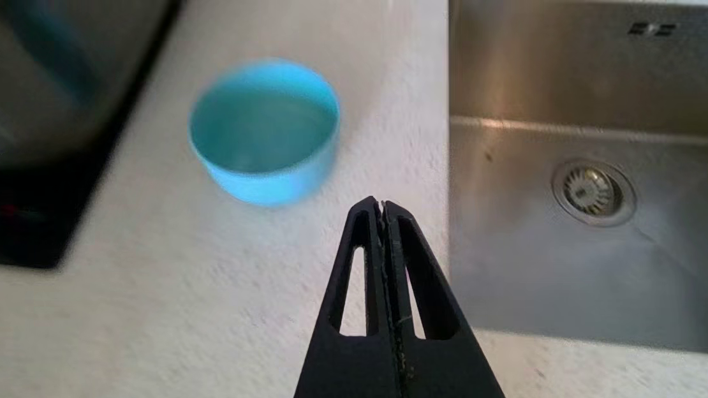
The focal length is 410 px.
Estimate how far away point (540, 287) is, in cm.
42.3
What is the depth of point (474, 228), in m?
0.458
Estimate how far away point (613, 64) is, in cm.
44.1
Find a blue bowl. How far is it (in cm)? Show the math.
Position in the image: (265, 115)
Opposite edges: (254, 203), (271, 60)
Span in pixels = √((271 − 254)² + (203 − 60)²) = 144 px
Physical span ≈ 11.4 cm
Depth = focal length × physical span / span in pixels = 410 × 11.4 / 144 = 32.5 cm
